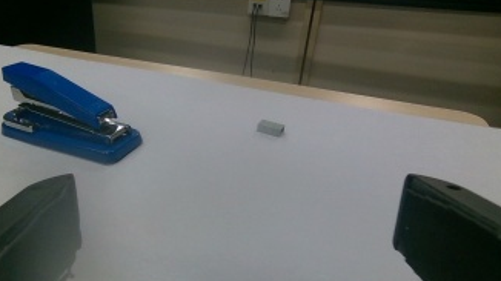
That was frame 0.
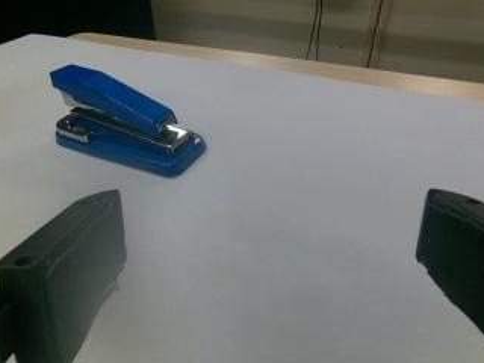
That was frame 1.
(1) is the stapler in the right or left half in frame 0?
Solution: left
